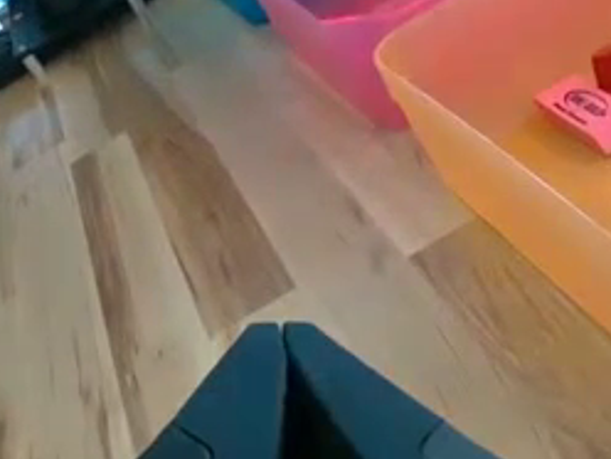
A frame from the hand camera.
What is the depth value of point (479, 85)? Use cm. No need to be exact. Estimated at 36 cm.
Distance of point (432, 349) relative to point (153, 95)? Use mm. I'd say 326 mm.
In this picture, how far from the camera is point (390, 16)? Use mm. The camera is 356 mm from point (390, 16).
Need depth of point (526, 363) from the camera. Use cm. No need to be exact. 28 cm or so.
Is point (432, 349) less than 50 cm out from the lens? Yes.
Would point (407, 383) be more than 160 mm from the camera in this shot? Yes.
